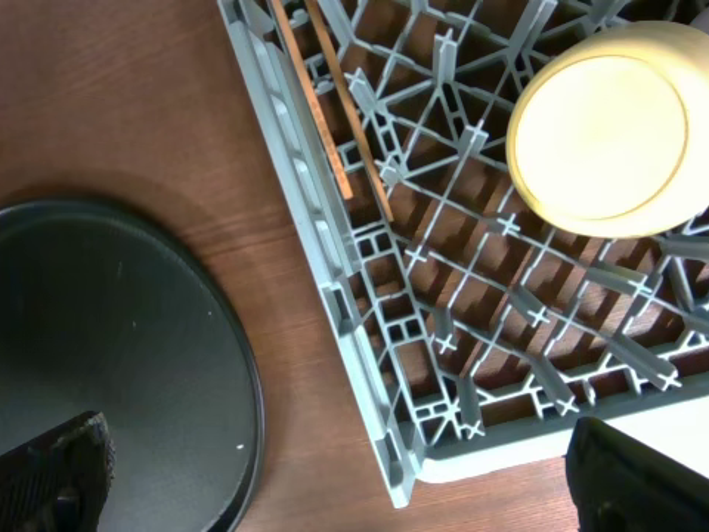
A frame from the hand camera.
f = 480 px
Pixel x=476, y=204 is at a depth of 353 millimetres.
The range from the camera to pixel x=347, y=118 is 351 millimetres.
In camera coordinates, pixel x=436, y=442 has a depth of 367 millimetres.
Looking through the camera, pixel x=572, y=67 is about 244 millimetres away.
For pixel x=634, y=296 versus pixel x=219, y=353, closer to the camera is pixel x=634, y=296.
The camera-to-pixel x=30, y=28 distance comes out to 402 millimetres.
